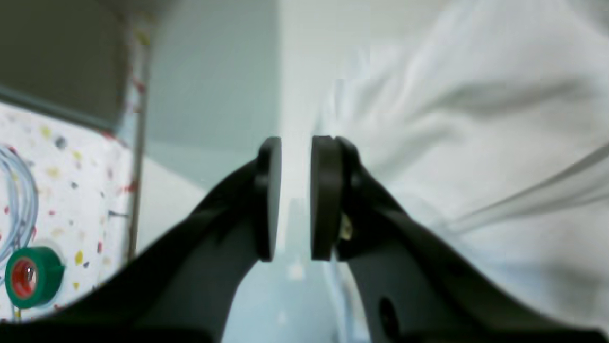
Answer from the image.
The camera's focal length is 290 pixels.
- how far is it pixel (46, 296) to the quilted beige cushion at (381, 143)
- Not found
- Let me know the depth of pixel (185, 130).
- 9.9 inches
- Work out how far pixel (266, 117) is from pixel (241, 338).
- 6.7 inches
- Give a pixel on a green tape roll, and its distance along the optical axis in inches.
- (32, 277), 10.2 inches
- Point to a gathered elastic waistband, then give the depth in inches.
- Gathered elastic waistband not visible
